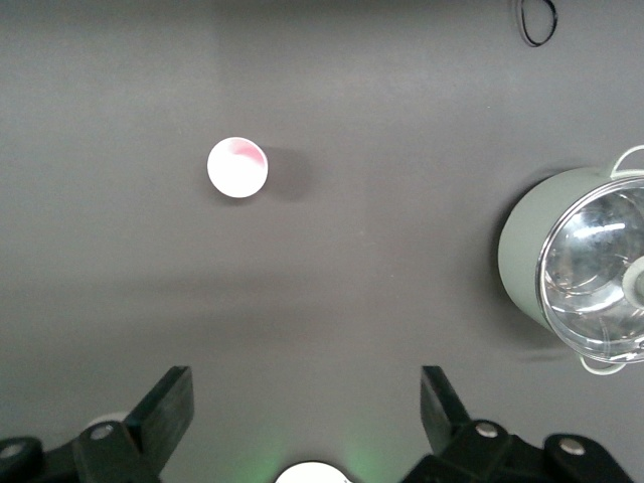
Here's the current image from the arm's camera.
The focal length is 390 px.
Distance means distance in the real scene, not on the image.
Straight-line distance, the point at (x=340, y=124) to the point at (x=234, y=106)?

About 15.6 cm

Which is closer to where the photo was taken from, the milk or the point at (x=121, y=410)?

No milk in this image

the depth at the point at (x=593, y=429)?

About 69.2 cm

